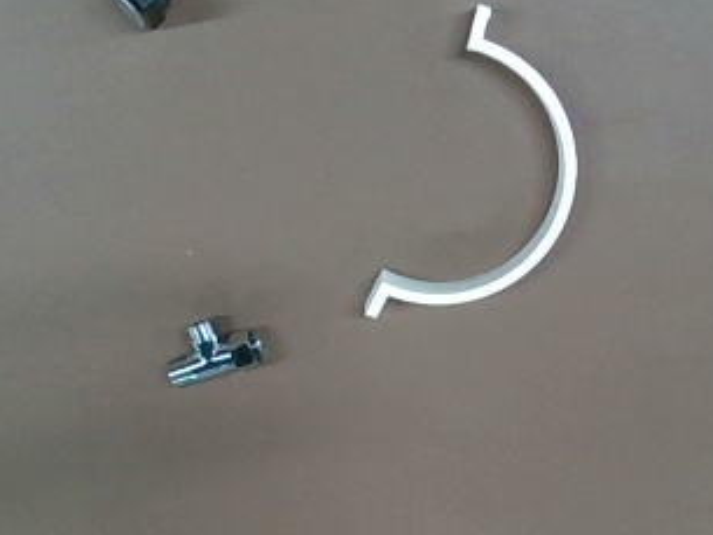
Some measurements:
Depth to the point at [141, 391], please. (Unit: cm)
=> approx. 59.1 cm
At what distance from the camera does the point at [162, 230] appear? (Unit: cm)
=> approx. 56.9 cm
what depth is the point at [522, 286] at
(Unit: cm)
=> approx. 56.3 cm
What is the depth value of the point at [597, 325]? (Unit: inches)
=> approx. 22.3 in
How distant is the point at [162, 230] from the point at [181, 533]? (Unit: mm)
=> approx. 208 mm
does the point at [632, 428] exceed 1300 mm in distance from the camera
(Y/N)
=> N
